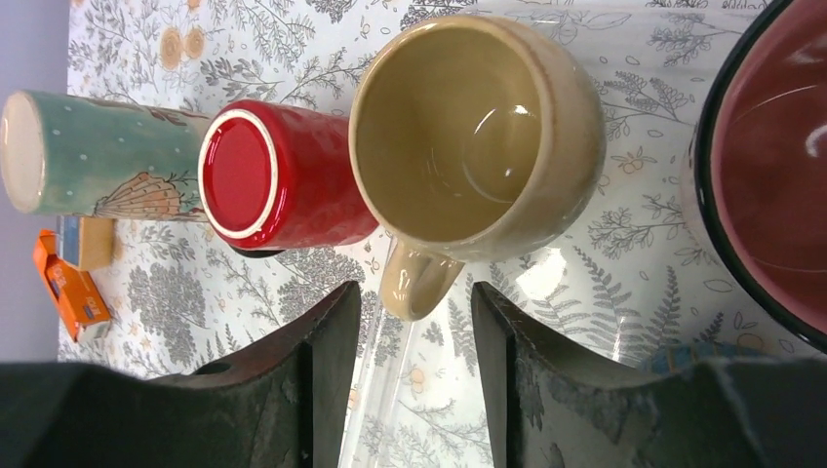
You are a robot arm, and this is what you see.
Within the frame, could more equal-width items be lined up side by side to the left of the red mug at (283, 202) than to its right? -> no
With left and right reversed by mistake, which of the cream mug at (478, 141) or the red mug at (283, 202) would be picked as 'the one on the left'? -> the cream mug
